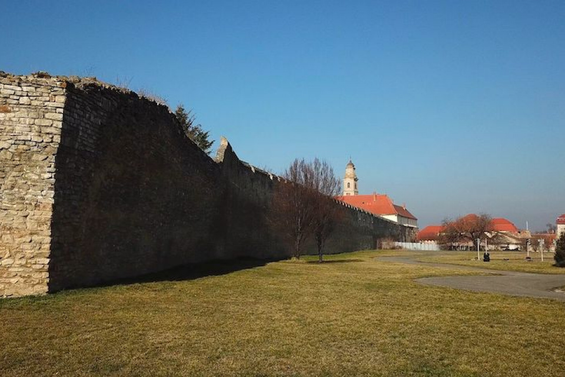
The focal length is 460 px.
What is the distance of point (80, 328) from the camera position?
655 centimetres

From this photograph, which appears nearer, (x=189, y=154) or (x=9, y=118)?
(x=9, y=118)

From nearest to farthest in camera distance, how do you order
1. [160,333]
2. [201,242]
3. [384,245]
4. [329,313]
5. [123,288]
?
[160,333]
[329,313]
[123,288]
[201,242]
[384,245]

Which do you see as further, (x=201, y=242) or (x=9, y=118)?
(x=201, y=242)

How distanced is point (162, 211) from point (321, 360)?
9464 mm

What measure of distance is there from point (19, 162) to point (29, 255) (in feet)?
5.89

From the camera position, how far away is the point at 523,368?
4.96 m

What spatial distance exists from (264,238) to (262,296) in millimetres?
16463

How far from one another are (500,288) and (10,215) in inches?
482

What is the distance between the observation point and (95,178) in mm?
10188

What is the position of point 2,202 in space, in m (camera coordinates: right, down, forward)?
(-5.31, 0.26, 8.72)

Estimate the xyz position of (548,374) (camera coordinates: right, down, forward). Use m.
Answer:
(2.75, 1.92, 4.76)

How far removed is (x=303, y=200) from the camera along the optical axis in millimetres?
25141

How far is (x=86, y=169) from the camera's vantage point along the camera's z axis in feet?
32.4

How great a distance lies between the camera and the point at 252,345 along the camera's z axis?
5887 millimetres

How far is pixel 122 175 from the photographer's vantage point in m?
11.4

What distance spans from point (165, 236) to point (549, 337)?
34.7 feet

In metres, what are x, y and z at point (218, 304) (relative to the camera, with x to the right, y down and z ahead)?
(-1.25, 2.25, 8.91)

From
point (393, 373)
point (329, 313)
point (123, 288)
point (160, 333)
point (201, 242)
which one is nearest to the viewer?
point (393, 373)

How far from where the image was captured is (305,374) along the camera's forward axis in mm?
4738

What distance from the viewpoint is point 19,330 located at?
6.42 meters

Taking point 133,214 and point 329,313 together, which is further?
point 133,214

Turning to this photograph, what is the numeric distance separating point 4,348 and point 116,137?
6.31 meters
